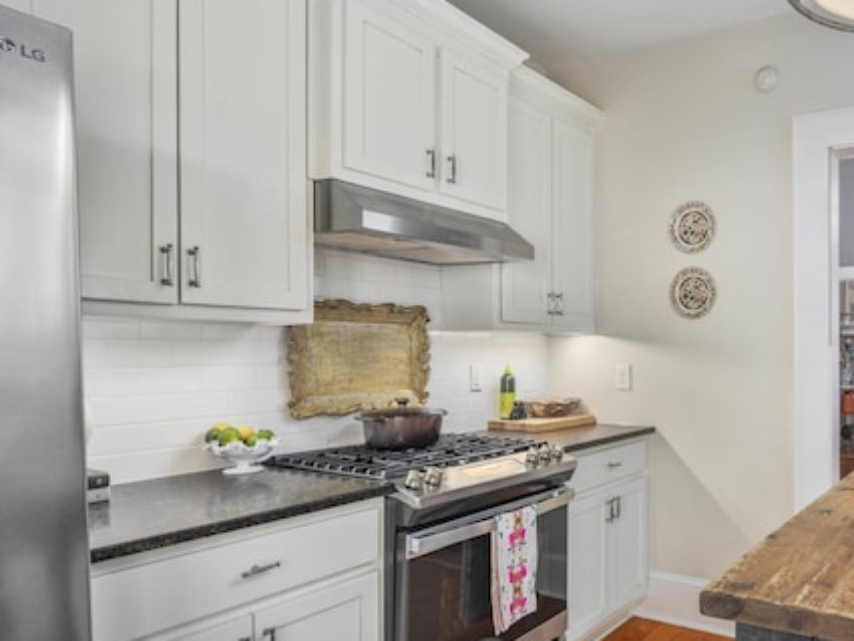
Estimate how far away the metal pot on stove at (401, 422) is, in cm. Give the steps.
Endpoints: (360, 422), (444, 415)
Actual size ≈ 29.7 cm
Apparent size = √((444 − 360)² + (422 − 415)²) = 84 px
Focal length ≈ 730 px
Distance from the camera = focal length × actual size / apparent size = 730 × 29.7 / 84 = 258.1 cm
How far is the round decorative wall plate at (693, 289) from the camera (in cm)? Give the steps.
Endpoints: (693, 266), (693, 319)
Actual size ≈ 25.5 cm
Apparent size = 319 − 266 = 53 px
Distance from the camera = focal length × actual size / apparent size = 730 × 25.5 / 53 = 351.2 cm
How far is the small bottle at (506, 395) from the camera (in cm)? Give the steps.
Endpoints: (507, 365), (507, 418)
Actual size ≈ 26.0 cm
Apparent size = 418 − 365 = 53 px
Distance from the camera = focal length × actual size / apparent size = 730 × 26.0 / 53 = 358.1 cm
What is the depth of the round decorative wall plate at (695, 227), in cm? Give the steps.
Endpoints: (692, 200), (692, 253)
Actual size ≈ 25.5 cm
Apparent size = 253 − 200 = 53 px
Distance from the camera = focal length × actual size / apparent size = 730 × 25.5 / 53 = 351.2 cm
